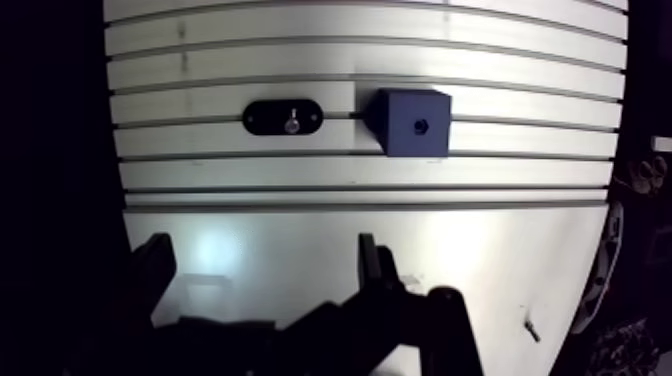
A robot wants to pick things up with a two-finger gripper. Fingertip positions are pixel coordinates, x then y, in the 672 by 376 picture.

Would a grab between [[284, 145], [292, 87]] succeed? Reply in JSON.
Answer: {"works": true}

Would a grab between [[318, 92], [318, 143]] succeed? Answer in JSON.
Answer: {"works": false, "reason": "slips"}

